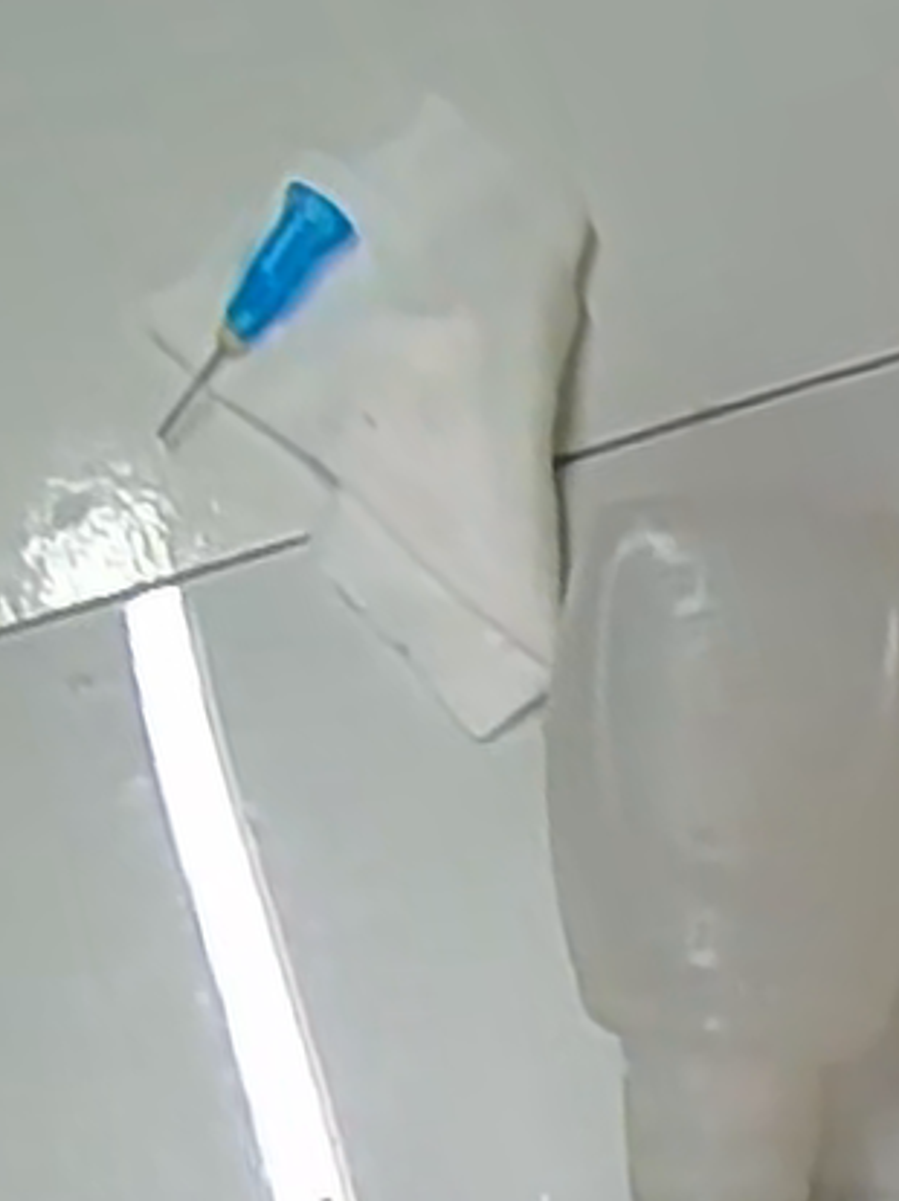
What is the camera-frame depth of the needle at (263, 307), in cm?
21.8
